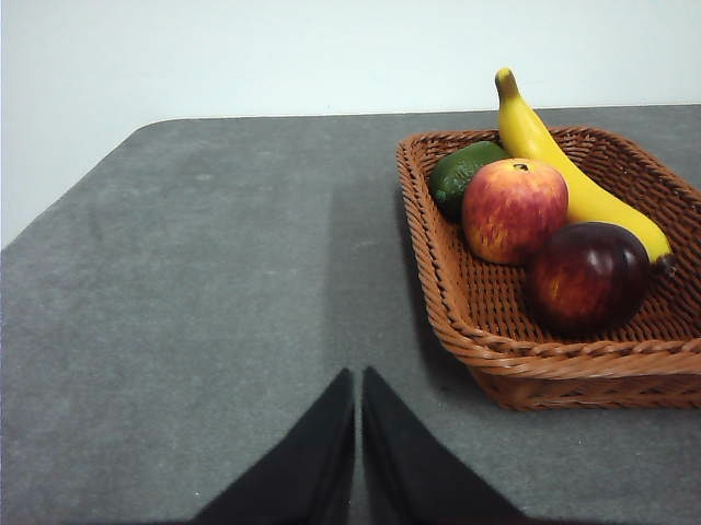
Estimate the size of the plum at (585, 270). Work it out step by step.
Physical span ≈ 6.1 cm
Opposite edges: (568, 224), (607, 329)
Span in the image = √((607 - 568)² + (329 - 224)²) = 112 px
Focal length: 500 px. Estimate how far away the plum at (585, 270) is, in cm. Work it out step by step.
Depth = focal length · physical span / span in the image = 500 · 6.1 / 112 = 27.2 cm
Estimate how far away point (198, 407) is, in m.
0.264
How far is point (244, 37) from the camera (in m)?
0.644
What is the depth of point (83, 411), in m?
0.262
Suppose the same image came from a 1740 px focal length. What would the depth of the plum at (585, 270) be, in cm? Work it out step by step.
Depth = focal length · physical span / span in the image = 1740 · 6.1 / 112 = 94.8 cm
